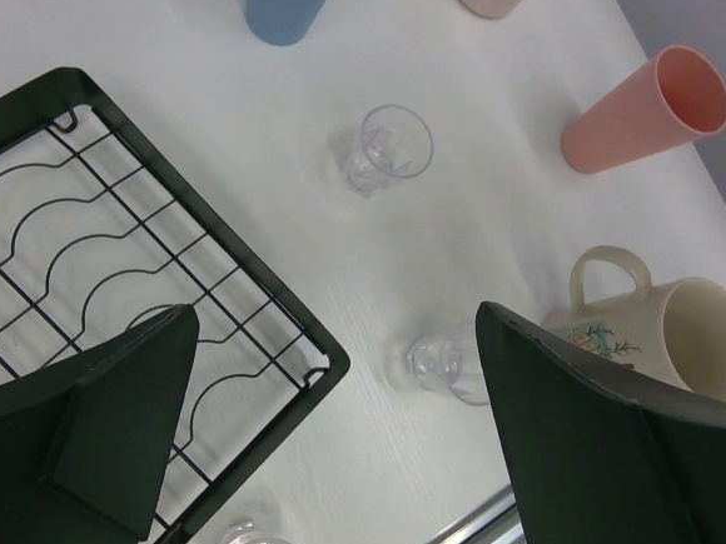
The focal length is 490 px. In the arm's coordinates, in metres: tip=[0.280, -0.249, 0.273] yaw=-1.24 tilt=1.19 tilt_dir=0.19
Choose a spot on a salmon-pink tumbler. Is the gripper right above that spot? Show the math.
Salmon-pink tumbler: pixel (669, 121)
Where the gripper would land: (241, 366)
Gap right in the picture ≈ 0.341 m
Gap up in the picture ≈ 0.203 m
Picture right, in the arm's axes = (cos(yaw), sin(yaw)) = (cos(-1.24), sin(-1.24)) = (0.325, -0.946)
Picture up, in the arm's axes = (-sin(yaw), cos(yaw)) = (0.946, 0.325)
Move = gap right × picture right + gap up × picture up = 0.341 × (0.325, -0.946) + 0.203 × (0.946, 0.325) = (0.303, -0.257) m
New position = tip + move = (0.280, -0.249) + (0.303, -0.257) = (0.583, -0.506) m
Distance to move = √(0.303² + (-0.257)²) = 0.397 m
Lined up (within 0.02 m)? 0.397 ≥ 0.02, so no
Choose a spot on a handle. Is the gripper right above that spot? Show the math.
Handle: pixel (616, 255)
Where the gripper would land: (241, 366)
Gap right in the picture ≈ 0.271 m
Gap up in the picture ≈ 0.081 m
Picture right, in the arm's axes = (cos(yaw), sin(yaw)) = (cos(-1.24), sin(-1.24)) = (0.325, -0.946)
Picture up, in the arm's axes = (-sin(yaw), cos(yaw)) = (0.946, 0.325)
Move = gap right × picture right + gap up × picture up = 0.271 × (0.325, -0.946) + 0.081 × (0.946, 0.325) = (0.165, -0.230) m
New position = tip + move = (0.280, -0.249) + (0.165, -0.230) = (0.445, -0.479) m
Distance to move = √(0.165² + (-0.230)²) = 0.283 m
Lined up (within 0.02 m)? 0.283 ≥ 0.02, so no
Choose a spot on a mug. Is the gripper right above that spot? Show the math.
Mug: pixel (627, 330)
Where the gripper would land: (241, 366)
Gap right in the picture ≈ 0.276 m
Gap up in the picture ≈ 0.024 m
Picture right, in the arm's axes = (cos(yaw), sin(yaw)) = (cos(-1.24), sin(-1.24)) = (0.325, -0.946)
Picture up, in the arm's axes = (-sin(yaw), cos(yaw)) = (0.946, 0.325)
Move = gap right × picture right + gap up × picture up = 0.276 × (0.325, -0.946) + 0.024 × (0.946, 0.325) = (0.112, -0.253) m
New position = tip + move = (0.280, -0.249) + (0.112, -0.253) = (0.392, -0.502) m
Distance to move = √(0.112² + (-0.253)²) = 0.277 m
Lined up (within 0.02 m)? 0.277 ≥ 0.02, so no
